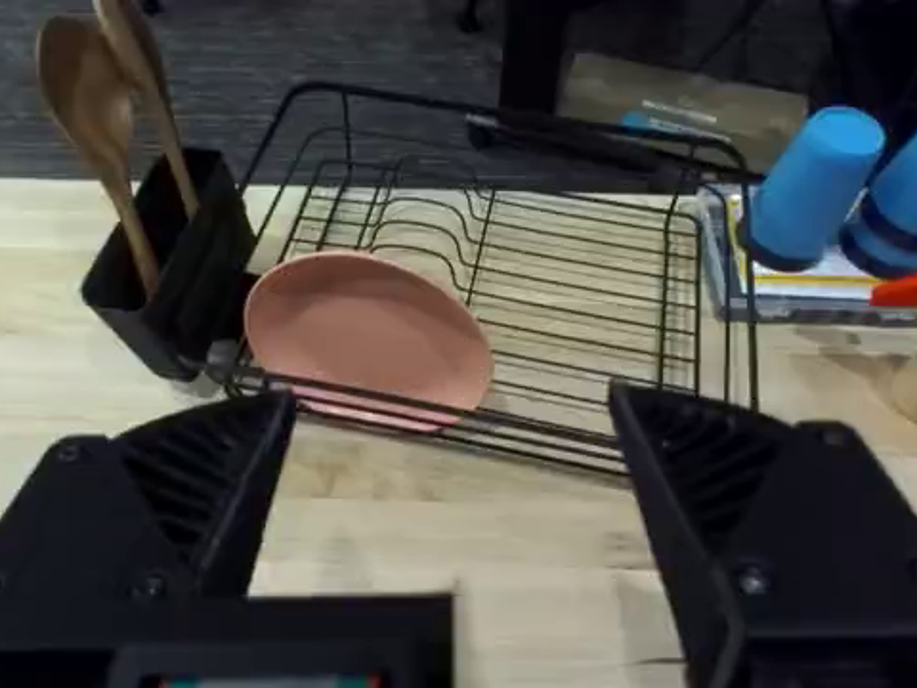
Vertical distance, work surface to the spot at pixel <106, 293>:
108 mm
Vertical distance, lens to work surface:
503 mm
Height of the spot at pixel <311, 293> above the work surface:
118 mm
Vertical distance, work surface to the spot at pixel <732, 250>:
38 mm
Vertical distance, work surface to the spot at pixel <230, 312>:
34 mm
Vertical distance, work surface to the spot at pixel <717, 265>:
27 mm
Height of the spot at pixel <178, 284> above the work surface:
114 mm
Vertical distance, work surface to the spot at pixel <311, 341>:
75 mm
